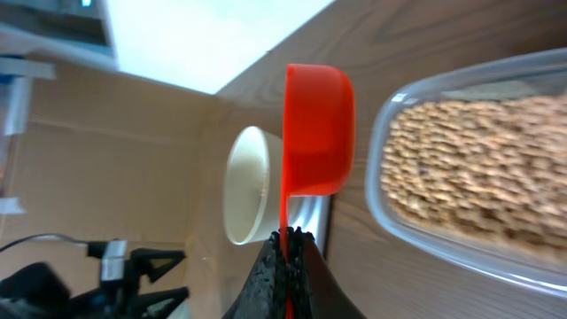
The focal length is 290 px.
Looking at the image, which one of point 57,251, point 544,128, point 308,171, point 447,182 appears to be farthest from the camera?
point 57,251

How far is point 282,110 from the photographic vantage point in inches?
22.50

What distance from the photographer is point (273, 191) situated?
0.342 m

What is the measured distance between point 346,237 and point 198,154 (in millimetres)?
902

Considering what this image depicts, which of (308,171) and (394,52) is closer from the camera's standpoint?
(308,171)

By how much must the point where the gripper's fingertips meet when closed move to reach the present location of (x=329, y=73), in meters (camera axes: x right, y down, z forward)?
(0.018, -0.066, 0.012)

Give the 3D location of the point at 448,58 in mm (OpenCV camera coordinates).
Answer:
(160, -94, 271)

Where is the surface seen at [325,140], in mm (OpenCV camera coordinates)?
(15, -6, 97)

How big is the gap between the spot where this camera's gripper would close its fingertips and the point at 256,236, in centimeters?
27.3

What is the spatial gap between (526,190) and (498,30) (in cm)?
15.1

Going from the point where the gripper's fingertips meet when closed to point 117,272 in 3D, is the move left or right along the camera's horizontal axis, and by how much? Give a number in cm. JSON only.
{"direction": "left", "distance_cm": 23.2}

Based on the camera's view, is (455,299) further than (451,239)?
Yes

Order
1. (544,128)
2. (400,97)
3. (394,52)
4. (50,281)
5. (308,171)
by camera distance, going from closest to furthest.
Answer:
(308,171) < (544,128) < (400,97) < (394,52) < (50,281)

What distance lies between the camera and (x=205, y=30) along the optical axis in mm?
627

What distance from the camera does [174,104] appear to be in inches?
43.59

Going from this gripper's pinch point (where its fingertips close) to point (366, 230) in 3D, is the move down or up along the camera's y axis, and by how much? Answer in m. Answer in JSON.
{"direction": "down", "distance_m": 0.048}

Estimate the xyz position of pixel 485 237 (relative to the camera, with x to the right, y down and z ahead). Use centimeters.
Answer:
(12.4, 4.8, 17.3)

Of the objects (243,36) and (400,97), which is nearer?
(400,97)

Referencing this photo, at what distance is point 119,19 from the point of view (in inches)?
25.17

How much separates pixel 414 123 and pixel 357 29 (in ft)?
0.777

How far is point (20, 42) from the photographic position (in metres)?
0.893

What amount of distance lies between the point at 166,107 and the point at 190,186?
317 mm

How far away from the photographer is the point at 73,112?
96.9 centimetres

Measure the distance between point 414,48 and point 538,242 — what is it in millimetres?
227

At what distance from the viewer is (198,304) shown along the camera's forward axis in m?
0.908

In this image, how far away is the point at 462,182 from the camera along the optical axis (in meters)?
0.191

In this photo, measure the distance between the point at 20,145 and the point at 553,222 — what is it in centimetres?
124.0
